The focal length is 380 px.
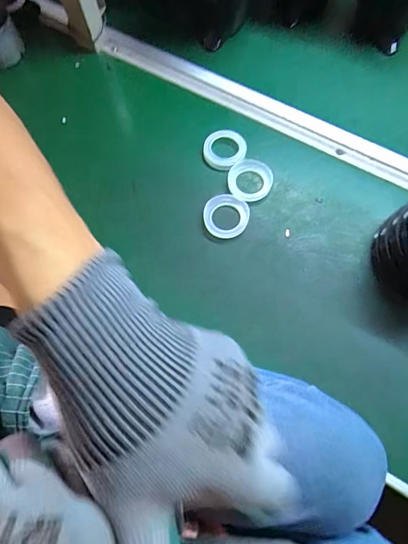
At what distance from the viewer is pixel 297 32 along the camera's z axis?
2.016 feet

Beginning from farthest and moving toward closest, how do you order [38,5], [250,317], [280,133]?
[38,5], [280,133], [250,317]

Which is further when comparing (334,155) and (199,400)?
(334,155)

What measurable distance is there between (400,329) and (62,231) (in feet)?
1.338

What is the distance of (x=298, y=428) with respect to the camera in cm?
27.3

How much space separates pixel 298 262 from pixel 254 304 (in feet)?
0.261

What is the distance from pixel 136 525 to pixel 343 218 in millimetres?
424

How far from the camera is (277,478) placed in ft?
0.636

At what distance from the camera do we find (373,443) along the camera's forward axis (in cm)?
28.8

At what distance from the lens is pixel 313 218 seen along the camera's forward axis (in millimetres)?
485

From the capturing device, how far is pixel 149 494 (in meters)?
0.153

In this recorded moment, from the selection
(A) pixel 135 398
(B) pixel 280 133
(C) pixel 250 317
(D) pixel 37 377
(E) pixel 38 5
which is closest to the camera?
(A) pixel 135 398

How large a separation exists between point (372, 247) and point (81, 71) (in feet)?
1.637

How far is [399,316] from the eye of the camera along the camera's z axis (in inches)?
17.61

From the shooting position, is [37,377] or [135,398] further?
[37,377]

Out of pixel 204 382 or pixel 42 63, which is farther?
pixel 42 63

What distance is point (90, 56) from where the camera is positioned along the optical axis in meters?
0.586

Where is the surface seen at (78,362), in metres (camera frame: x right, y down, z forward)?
(-0.049, 0.035, 0.147)

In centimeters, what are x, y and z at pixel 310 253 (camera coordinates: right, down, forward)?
(13.3, -2.3, 47.1)

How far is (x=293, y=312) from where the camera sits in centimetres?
44.2

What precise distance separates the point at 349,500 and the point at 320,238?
29.6 cm

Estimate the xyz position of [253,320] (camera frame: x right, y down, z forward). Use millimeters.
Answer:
(57, 56, 436)

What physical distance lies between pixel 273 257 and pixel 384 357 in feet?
0.558
